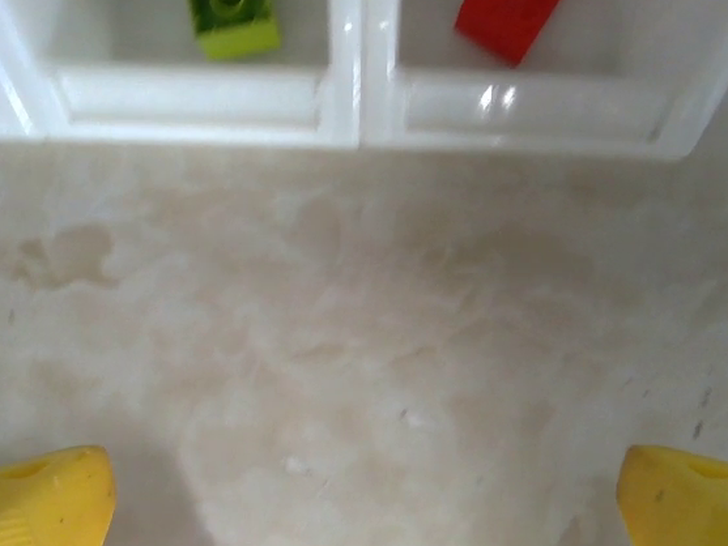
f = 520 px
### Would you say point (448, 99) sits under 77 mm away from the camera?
no

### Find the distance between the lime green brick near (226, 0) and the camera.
20.4 cm

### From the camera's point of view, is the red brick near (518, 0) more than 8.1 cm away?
yes

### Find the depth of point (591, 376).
20.8 cm

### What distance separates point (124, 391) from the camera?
21.0 cm

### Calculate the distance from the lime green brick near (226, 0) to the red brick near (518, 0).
11.4 cm

